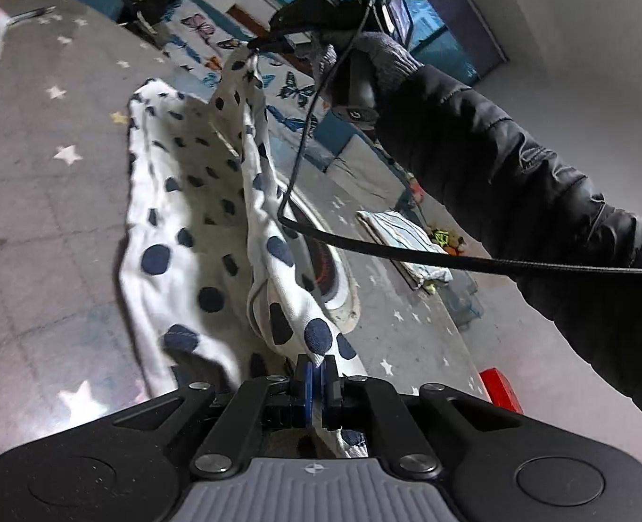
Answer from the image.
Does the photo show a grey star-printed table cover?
yes

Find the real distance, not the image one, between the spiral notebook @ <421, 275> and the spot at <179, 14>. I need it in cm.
not visible

